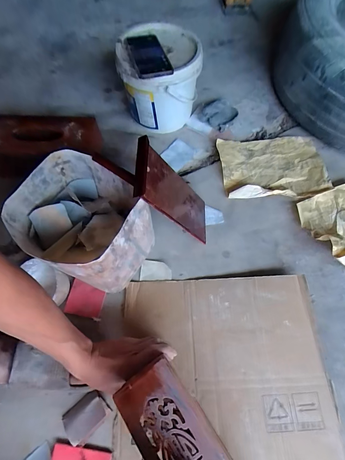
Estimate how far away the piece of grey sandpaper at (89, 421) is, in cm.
46.8
